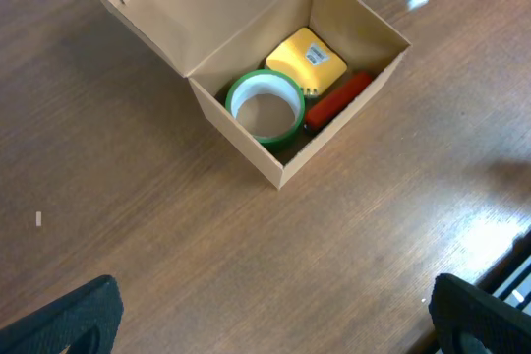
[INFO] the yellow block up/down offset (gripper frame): Up: 3.0 centimetres.
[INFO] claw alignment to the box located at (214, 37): Left: 6.7 centimetres; up: 5.7 centimetres.
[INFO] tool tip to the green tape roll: 32.7 centimetres.
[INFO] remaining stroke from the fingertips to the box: 28.5 centimetres.
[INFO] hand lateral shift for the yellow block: Right: 2.8 centimetres.
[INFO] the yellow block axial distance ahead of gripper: 36.1 centimetres.
